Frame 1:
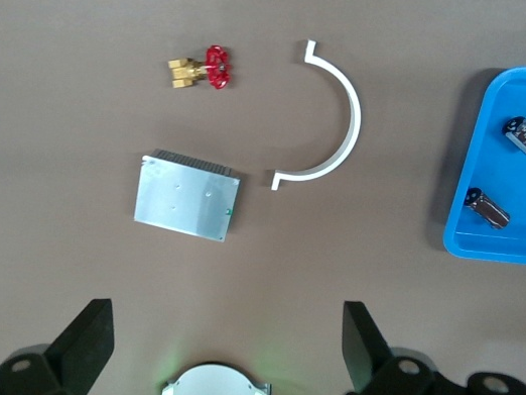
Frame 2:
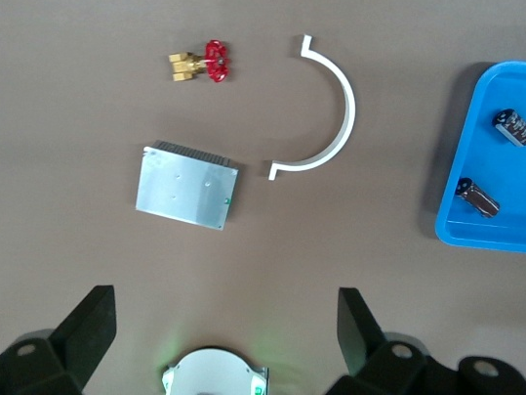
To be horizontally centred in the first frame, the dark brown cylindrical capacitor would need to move left.
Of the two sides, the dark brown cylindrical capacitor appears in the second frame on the right.
